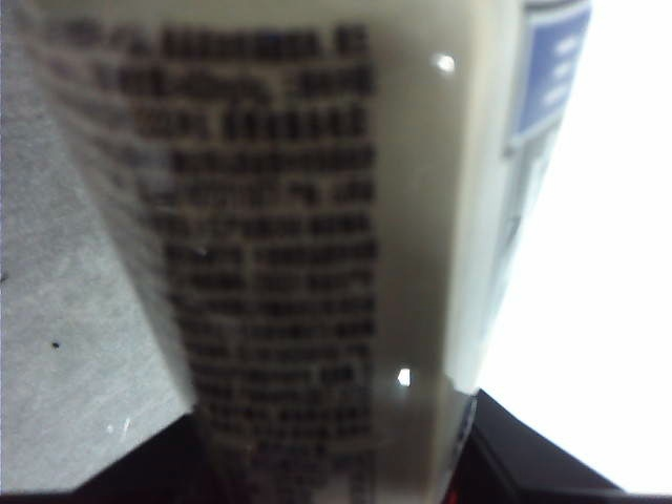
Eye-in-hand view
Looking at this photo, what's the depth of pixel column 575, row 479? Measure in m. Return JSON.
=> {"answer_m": 0.068}
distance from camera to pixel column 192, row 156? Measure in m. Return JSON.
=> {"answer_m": 0.043}
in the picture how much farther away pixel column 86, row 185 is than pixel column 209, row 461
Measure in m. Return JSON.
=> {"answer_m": 0.142}
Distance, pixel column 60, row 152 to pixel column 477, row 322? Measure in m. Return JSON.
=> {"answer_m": 0.224}
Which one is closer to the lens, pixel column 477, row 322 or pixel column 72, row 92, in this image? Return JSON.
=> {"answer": "pixel column 72, row 92"}
